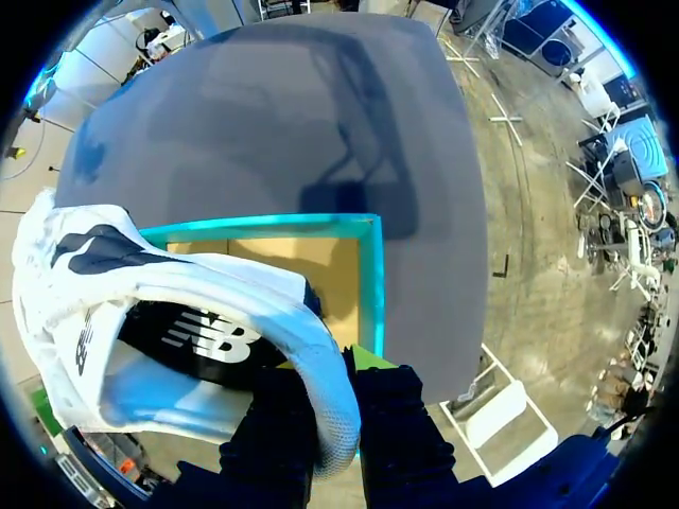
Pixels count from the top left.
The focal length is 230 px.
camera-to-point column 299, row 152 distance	338mm
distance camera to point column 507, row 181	1105mm
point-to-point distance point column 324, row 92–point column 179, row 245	387mm
